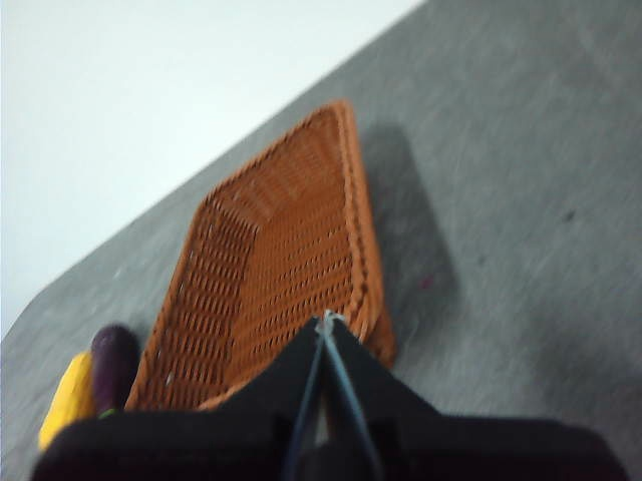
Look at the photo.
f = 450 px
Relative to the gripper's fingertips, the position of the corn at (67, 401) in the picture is lower.
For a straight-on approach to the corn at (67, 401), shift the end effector 25.2 cm to the left and 23.2 cm down.
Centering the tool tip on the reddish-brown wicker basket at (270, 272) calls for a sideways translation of 5.1 cm to the left.
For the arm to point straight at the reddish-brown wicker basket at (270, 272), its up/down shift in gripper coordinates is 9.7 cm down.
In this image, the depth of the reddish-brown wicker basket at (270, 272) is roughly 39.3 cm.
